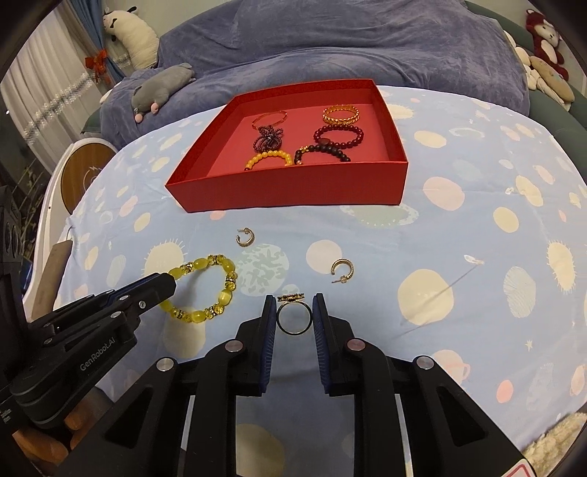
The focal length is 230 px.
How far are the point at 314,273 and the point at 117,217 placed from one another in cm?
35.4

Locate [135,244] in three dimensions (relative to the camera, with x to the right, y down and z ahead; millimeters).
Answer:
(-215, -3, 252)

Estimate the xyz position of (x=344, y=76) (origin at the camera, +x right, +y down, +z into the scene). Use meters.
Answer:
(0.183, -0.632, 0.656)

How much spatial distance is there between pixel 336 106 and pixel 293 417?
397 millimetres

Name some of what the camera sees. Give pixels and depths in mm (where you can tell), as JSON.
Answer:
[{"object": "red box", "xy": [294, 188], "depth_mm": 199}, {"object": "gold ring", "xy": [294, 318]}]

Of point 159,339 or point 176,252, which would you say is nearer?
point 159,339

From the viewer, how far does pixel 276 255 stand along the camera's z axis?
0.646ft

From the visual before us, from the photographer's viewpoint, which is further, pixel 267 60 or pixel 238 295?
pixel 267 60

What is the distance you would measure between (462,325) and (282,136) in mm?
312

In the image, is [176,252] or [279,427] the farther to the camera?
[176,252]

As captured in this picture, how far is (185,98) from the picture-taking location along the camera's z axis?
0.812 meters

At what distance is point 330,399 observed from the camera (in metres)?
0.126

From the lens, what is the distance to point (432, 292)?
14.8 centimetres

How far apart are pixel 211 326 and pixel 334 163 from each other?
0.544 ft

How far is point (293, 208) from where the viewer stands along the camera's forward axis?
22.1 cm

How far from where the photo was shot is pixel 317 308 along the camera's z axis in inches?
4.33

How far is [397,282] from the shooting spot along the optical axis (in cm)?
16.0

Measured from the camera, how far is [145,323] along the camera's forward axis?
0.612 feet
